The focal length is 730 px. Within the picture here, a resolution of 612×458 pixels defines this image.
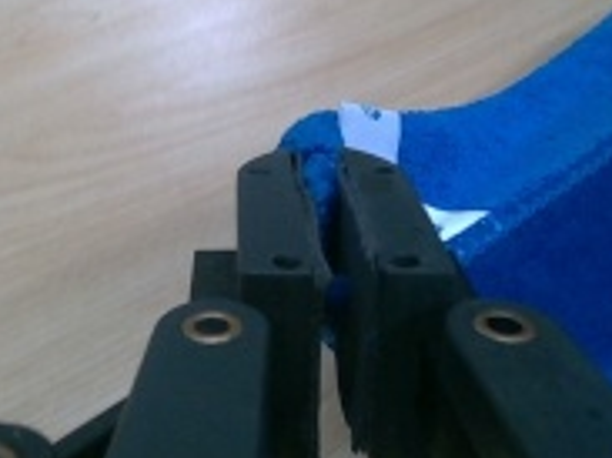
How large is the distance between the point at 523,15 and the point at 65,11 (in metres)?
0.17

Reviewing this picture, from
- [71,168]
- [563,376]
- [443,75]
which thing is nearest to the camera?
[563,376]

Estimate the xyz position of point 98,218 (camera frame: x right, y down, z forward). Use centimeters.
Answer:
(-5.9, -0.3, 20.0)

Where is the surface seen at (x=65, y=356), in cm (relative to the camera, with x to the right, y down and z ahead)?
(-5.9, 3.1, 17.4)

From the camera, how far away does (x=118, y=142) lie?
219mm

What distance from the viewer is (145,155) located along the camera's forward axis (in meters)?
0.22

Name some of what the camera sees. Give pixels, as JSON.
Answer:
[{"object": "small white label", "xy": [369, 132]}]

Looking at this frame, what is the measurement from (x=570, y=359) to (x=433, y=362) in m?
0.01

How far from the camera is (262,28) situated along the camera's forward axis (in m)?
0.26

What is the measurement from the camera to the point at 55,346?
17.5 cm

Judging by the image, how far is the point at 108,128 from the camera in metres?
0.22

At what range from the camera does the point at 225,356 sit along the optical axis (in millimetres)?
68

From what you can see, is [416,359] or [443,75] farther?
[443,75]

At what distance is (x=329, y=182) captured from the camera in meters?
0.11

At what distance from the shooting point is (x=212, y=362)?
0.07 meters

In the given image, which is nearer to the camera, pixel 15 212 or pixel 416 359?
pixel 416 359

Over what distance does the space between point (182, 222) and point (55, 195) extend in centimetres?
3.8
